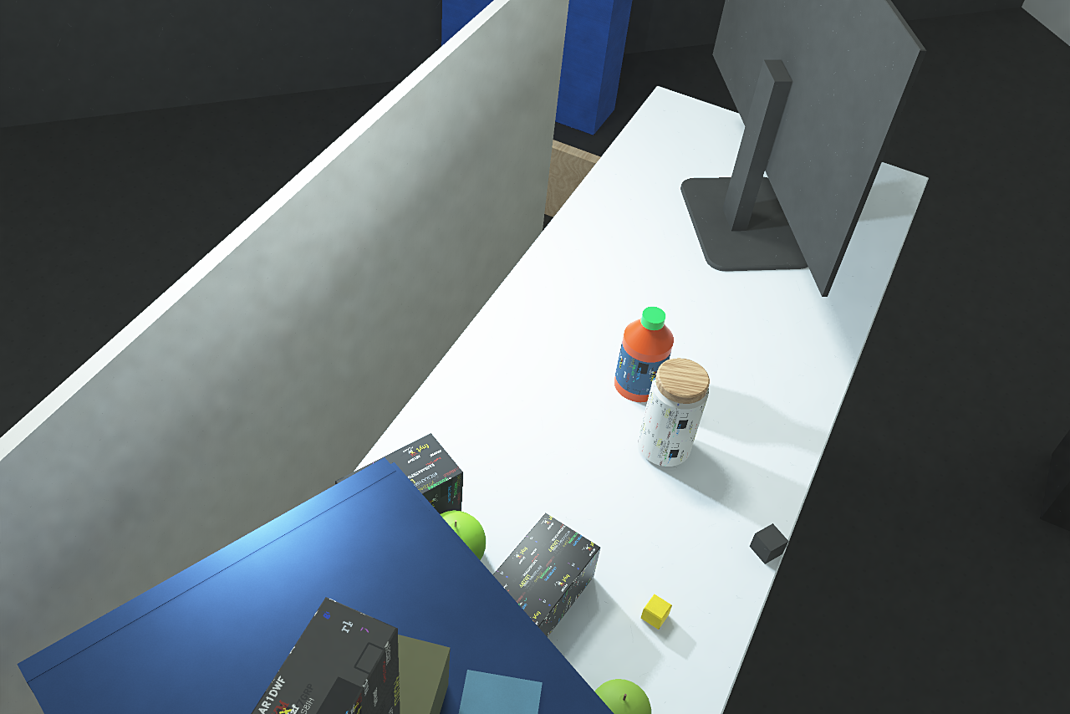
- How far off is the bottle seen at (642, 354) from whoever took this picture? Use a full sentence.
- Measured from the camera, the bottle seen at (642, 354) is 1.317m away.
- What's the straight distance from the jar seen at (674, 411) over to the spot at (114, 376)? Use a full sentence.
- Between the jar seen at (674, 411) and the spot at (114, 376), the distance is 0.624m.
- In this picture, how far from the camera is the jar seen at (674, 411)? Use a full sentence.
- The image puts the jar seen at (674, 411) at a depth of 1.229m.
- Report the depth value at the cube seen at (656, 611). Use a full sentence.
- The z-distance from the camera to the cube seen at (656, 611) is 1.146m.
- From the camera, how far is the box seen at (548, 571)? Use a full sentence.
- The estimated depth of the box seen at (548, 571) from the camera is 1.123m.
